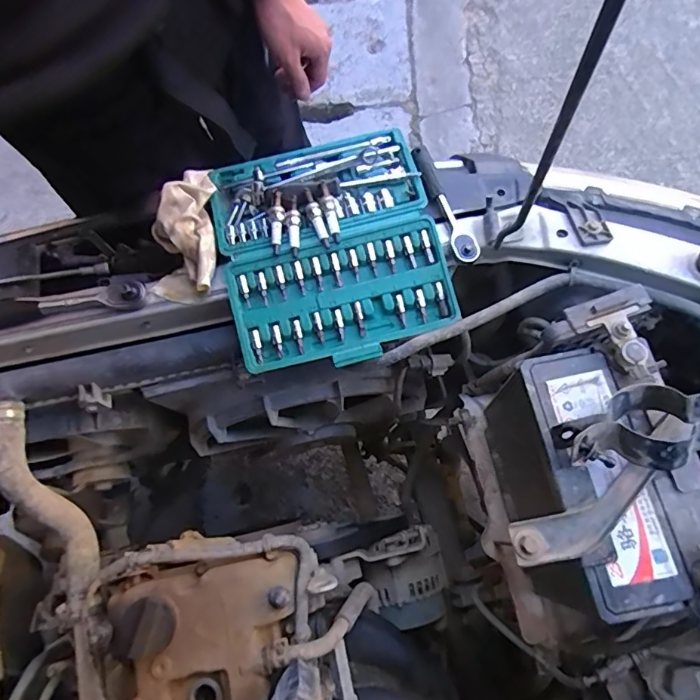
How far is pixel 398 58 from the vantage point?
6.078 ft

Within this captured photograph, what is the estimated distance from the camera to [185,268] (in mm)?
554

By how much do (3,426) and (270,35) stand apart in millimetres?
542

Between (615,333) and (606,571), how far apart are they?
0.684ft

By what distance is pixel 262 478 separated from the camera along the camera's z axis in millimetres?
1435

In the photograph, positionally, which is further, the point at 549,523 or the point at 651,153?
the point at 651,153

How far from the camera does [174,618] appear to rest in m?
0.52

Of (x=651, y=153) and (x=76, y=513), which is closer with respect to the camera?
(x=76, y=513)

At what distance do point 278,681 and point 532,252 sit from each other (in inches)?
20.77

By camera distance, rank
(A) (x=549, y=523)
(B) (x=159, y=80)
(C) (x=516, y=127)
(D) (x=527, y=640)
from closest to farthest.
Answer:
(A) (x=549, y=523) → (B) (x=159, y=80) → (D) (x=527, y=640) → (C) (x=516, y=127)

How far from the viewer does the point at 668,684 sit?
524 millimetres

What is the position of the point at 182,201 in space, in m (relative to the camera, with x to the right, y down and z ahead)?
(-0.182, -0.162, 0.544)

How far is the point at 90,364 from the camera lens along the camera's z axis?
1.887ft

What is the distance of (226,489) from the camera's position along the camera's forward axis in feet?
4.78

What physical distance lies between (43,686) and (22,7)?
808mm

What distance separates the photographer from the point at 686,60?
185.2 centimetres

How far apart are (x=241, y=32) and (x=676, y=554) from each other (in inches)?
27.36

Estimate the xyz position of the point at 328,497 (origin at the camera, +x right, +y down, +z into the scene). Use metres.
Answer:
(-0.060, 0.413, 1.402)

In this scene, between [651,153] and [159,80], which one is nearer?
[159,80]

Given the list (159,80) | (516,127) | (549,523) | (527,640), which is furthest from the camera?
(516,127)

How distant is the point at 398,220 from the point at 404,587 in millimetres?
540

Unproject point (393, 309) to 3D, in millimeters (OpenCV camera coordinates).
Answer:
(47, -44, 543)

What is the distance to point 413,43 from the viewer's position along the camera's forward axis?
1873 mm
